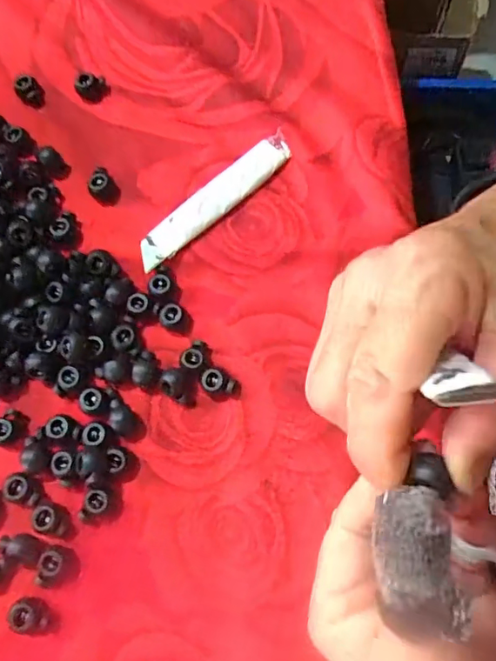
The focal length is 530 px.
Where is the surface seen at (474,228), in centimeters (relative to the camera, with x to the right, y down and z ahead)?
(7.4, -3.3, 17.1)

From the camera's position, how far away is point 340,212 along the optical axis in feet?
0.997

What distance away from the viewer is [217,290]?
0.300m

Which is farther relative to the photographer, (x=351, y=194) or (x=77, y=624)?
(x=351, y=194)

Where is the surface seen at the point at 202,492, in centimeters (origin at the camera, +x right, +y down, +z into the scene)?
(-2.4, 8.4, 27.2)

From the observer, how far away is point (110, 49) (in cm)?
35.0

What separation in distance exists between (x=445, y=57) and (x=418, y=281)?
63.6 cm

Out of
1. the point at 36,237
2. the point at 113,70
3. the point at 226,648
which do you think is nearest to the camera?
the point at 226,648

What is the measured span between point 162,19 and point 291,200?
0.528 feet

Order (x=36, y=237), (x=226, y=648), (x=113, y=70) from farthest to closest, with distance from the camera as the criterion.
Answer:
(x=113, y=70) > (x=36, y=237) > (x=226, y=648)

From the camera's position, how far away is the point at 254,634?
0.249m

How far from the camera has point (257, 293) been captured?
30.0cm

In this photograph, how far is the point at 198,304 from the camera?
299 millimetres

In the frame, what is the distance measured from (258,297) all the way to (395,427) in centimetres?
15.3

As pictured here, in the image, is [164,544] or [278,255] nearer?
[164,544]

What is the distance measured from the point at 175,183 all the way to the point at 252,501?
19.0 cm

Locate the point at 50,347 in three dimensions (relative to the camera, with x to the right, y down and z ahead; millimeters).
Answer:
(-108, 9, 288)

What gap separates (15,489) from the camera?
0.870 feet

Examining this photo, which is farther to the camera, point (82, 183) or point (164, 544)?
point (82, 183)

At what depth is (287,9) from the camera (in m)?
0.351

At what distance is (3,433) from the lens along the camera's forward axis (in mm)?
275

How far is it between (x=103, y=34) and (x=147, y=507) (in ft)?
0.995

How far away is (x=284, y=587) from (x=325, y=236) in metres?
0.186
